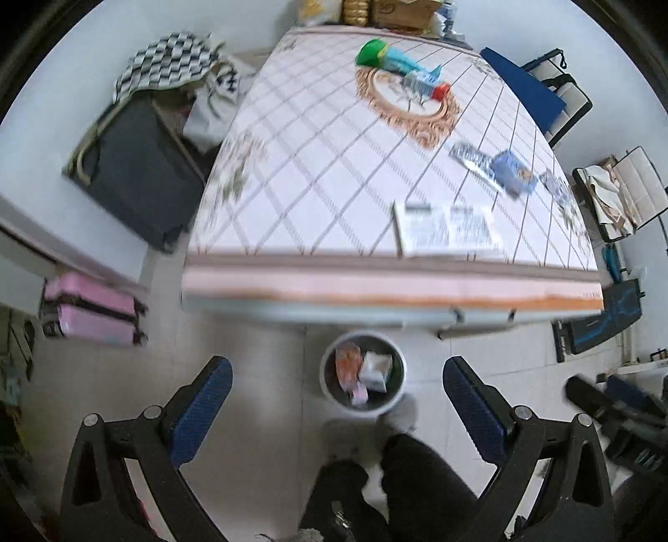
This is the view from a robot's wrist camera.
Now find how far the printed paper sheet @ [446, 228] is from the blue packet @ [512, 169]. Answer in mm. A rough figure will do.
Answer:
200 millimeters
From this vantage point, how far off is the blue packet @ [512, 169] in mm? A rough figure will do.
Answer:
347 millimeters
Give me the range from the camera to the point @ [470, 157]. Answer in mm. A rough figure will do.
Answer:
392 millimeters
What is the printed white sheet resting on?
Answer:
The table with the patterned cloth
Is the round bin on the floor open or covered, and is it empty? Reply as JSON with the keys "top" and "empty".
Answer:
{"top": "open", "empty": false}
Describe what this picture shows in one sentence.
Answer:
A wide-angle view looks down at a table with a patterned cloth, a few packets and a printed sheet on it, with a round bin and a person's feet on the tiled floor in front and two dark gripper arms at the bottom.
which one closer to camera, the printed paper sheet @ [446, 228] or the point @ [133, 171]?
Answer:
the printed paper sheet
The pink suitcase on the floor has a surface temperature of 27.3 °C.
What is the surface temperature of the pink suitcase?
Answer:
27.3 °C
